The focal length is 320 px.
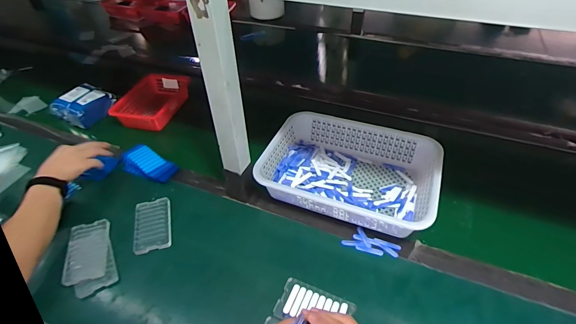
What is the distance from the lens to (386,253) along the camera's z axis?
610 millimetres

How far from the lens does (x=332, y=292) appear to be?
22.45 inches

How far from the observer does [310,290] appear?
0.556 meters

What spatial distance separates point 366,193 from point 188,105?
614 millimetres

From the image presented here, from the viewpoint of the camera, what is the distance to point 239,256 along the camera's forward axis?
0.640m

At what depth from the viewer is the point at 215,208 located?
27.83 inches

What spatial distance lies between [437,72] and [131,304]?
222.4cm

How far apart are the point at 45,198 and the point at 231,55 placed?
17.58 inches

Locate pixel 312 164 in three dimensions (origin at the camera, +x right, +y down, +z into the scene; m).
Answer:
(0.059, 0.006, 0.766)

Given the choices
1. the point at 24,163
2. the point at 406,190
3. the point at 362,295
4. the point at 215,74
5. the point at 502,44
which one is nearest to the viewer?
the point at 215,74

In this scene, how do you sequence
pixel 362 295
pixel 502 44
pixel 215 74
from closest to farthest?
pixel 215 74, pixel 362 295, pixel 502 44

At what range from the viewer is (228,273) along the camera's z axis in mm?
614

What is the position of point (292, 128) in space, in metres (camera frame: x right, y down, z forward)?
(0.010, -0.081, 0.792)

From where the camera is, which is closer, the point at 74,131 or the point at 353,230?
the point at 353,230

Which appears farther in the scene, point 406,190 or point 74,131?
point 74,131

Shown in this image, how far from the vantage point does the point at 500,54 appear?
1.245 m

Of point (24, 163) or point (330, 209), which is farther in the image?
point (24, 163)

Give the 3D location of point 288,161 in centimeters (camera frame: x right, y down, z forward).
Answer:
(0.2, -0.2, 75.4)

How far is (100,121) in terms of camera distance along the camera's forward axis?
3.018ft

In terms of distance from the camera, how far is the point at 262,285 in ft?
1.951

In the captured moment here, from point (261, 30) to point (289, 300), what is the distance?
1.320 meters

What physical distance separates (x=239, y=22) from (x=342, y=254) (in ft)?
3.993

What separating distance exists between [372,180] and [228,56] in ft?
1.425
